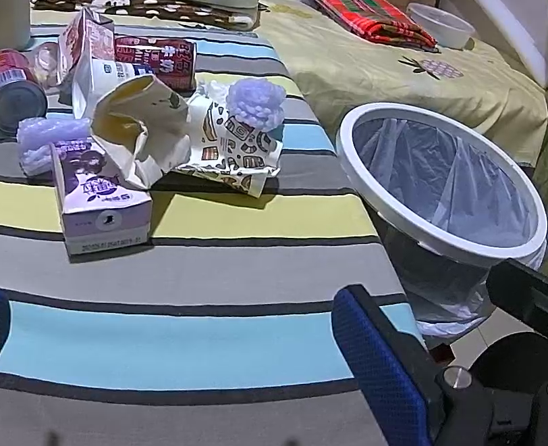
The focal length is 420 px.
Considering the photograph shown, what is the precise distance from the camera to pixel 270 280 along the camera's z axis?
0.245 m

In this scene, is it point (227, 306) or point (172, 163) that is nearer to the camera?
point (227, 306)

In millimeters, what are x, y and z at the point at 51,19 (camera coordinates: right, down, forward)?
(-429, -407, 669)

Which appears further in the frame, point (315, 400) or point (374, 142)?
point (374, 142)

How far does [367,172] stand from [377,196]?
2.7 cm

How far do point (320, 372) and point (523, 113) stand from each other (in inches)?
36.98

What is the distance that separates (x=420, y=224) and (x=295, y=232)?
10.2 cm

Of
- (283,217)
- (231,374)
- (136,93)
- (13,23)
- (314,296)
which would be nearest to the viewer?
(231,374)

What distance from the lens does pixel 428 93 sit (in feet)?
2.562

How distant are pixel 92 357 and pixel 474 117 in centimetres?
90.1

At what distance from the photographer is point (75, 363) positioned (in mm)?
173

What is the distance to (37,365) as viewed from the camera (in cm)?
16.5

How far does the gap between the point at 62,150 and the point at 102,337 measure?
120mm

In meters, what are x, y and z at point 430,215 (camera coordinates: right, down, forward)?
(0.209, -0.005, 0.527)

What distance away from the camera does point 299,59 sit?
2.357 feet

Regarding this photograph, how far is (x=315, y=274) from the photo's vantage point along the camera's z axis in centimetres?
25.6

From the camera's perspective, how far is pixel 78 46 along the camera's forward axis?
12.22 inches

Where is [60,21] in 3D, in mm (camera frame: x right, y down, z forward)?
(-405, -395, 665)

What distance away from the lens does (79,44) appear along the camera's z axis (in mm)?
308

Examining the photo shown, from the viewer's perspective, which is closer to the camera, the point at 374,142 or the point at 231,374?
the point at 231,374

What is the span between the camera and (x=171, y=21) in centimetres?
76.3

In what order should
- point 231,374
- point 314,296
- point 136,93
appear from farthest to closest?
point 314,296 → point 136,93 → point 231,374

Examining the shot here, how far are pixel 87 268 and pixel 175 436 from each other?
108mm
